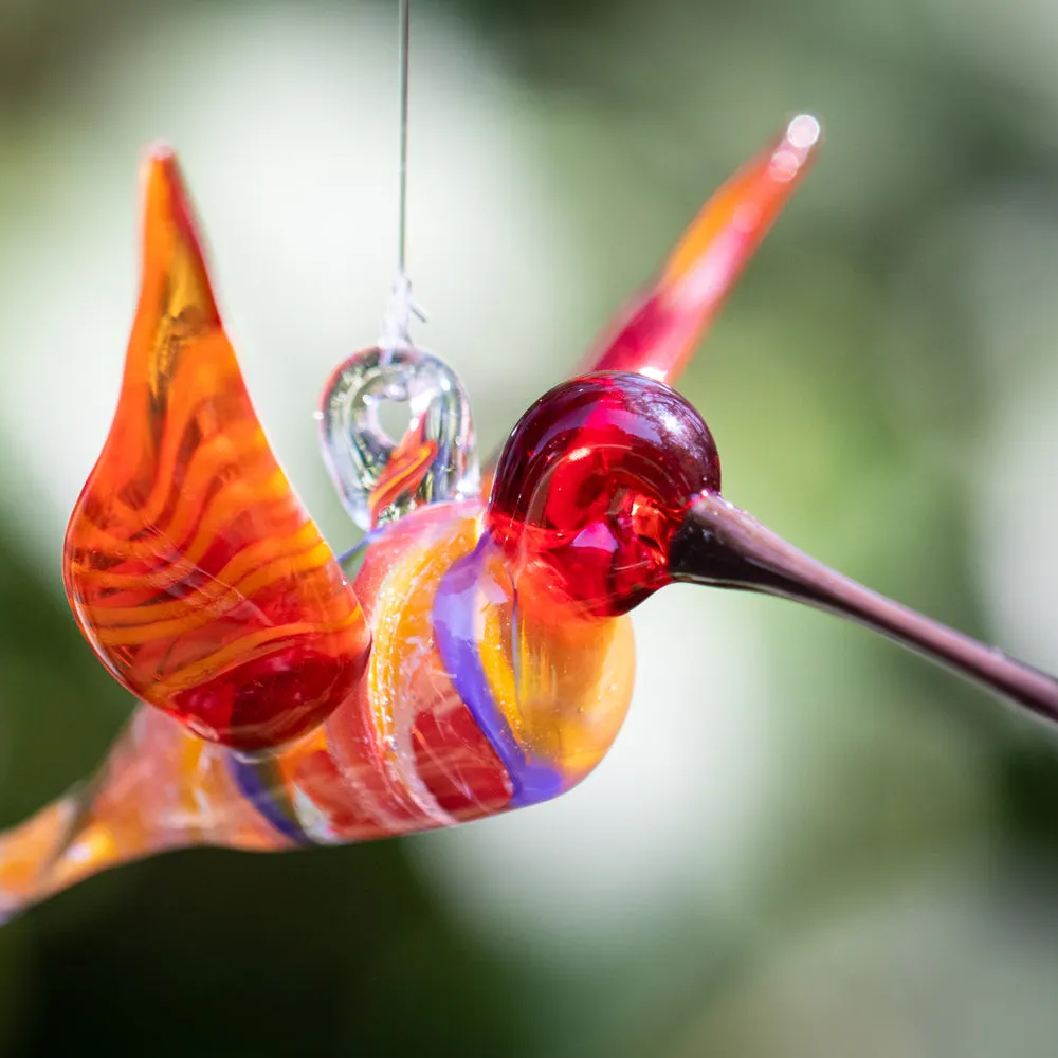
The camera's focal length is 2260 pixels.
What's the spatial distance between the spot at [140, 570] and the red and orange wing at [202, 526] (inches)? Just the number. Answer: 0.2
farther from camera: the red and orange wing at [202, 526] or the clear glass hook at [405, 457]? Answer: clear glass hook
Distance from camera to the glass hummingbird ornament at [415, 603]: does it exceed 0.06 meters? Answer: yes
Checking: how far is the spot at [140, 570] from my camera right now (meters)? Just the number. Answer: 0.129
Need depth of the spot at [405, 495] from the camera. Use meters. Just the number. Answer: 0.148
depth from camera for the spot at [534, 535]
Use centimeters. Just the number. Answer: 13.4
